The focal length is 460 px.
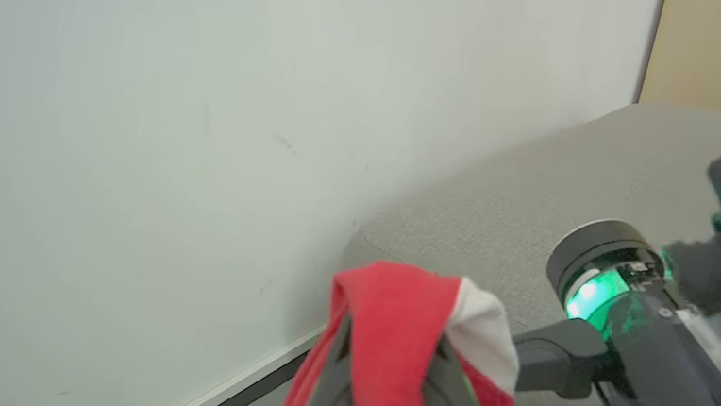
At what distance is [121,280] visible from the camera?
570 mm

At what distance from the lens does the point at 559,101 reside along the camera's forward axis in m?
1.200

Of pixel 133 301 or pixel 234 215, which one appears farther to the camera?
pixel 234 215

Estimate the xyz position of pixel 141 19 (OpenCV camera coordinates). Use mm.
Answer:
(-233, -194, 517)

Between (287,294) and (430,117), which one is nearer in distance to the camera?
(287,294)

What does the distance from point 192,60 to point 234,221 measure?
215 mm

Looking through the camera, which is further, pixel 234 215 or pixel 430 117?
pixel 430 117

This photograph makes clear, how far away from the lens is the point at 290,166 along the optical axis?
0.697 meters

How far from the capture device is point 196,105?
580 millimetres

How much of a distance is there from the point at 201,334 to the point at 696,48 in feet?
5.029

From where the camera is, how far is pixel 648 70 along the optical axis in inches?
57.18

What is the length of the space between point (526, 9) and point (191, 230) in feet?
2.639

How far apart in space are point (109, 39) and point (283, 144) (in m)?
0.249

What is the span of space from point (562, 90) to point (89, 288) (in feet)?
3.727

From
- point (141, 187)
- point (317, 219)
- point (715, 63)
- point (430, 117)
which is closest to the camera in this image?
point (141, 187)

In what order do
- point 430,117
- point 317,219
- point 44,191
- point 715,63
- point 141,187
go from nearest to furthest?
point 44,191 → point 141,187 → point 317,219 → point 430,117 → point 715,63

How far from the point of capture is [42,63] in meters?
0.467

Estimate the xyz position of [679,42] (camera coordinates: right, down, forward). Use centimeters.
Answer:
(94.3, -47.8, 135.9)

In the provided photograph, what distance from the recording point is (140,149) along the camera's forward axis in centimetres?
54.9

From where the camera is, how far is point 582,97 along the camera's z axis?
1.295m

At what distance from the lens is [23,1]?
17.53 inches

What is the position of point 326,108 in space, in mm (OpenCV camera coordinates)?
(-49, -141, 714)

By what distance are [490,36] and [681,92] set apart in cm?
88.5
